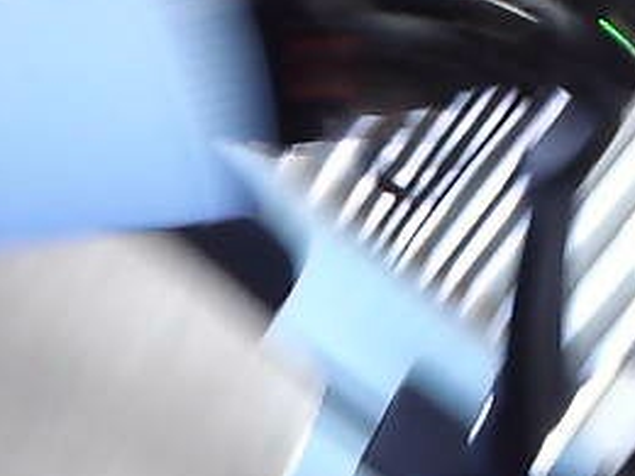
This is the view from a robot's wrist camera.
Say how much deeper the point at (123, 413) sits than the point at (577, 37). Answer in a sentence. The point at (123, 413) is 443 mm farther back.
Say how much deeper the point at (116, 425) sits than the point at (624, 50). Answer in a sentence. The point at (116, 425) is 411 mm farther back.
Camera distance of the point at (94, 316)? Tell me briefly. Roughly 874 mm.
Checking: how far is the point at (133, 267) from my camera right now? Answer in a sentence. It's roughly 964 mm from the lens.
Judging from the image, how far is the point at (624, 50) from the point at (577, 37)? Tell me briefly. Approximately 26 mm.
